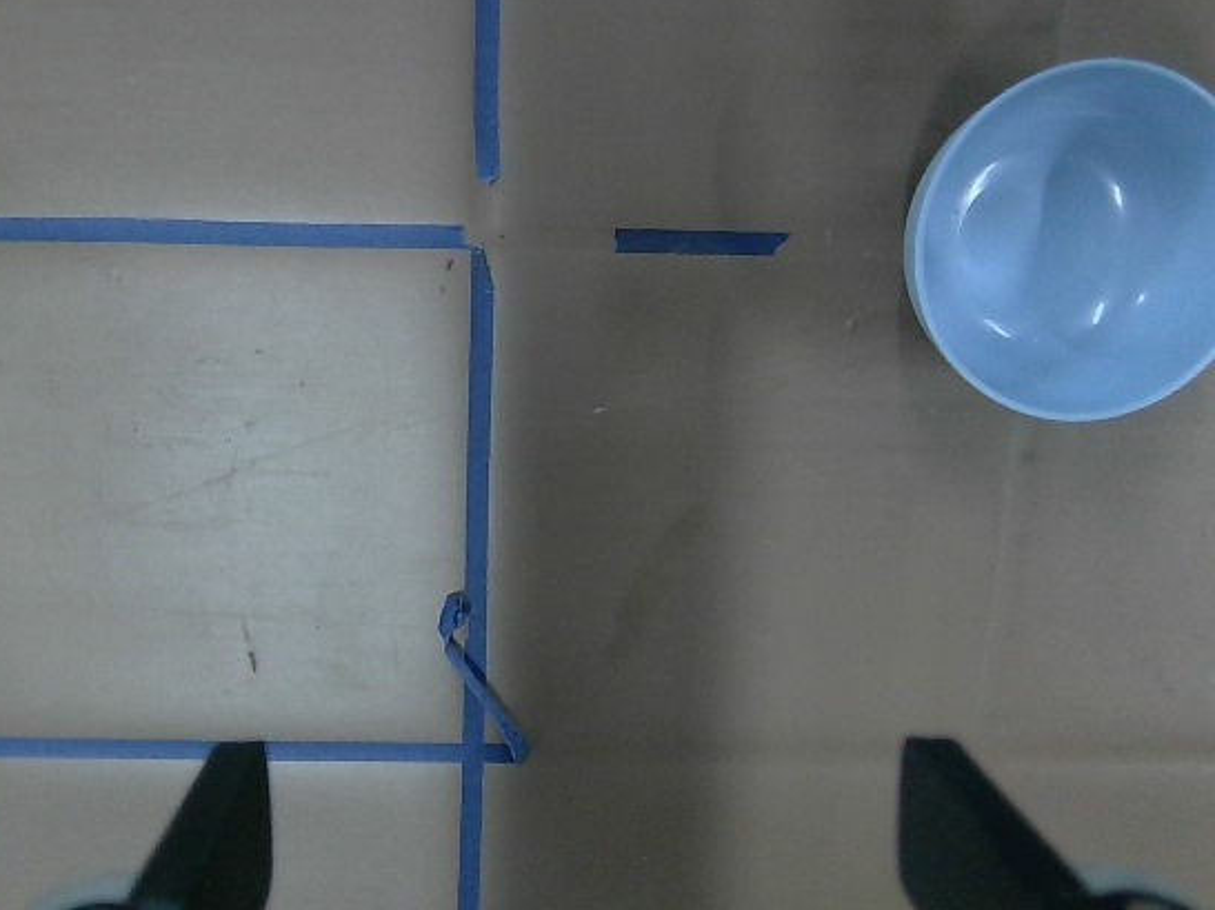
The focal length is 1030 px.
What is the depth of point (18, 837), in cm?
48.8
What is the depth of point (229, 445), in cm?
45.3
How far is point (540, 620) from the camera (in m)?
0.471
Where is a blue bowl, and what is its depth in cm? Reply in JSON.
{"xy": [1062, 238], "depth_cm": 43.6}
